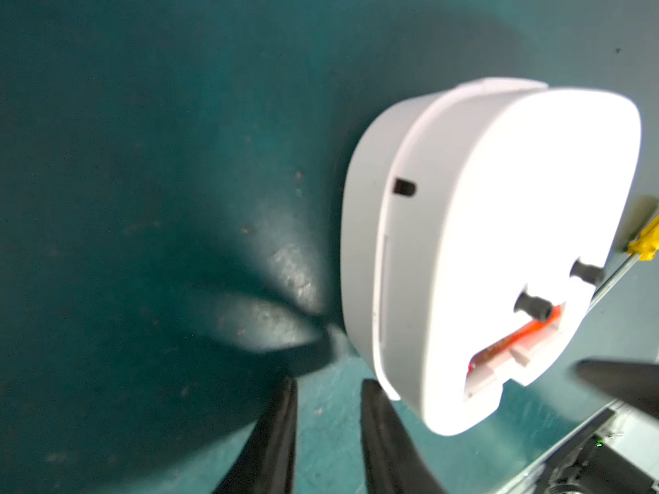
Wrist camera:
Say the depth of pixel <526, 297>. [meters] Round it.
Maybe 0.07 meters.
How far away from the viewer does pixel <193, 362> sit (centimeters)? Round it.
The camera is 8 centimeters from pixel <193, 362>.
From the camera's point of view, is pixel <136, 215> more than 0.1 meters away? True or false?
False
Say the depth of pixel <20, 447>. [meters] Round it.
I'd say 0.06 meters.
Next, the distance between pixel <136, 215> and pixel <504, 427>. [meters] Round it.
It's about 0.27 meters.
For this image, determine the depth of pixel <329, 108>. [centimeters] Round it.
Close to 7 centimeters.
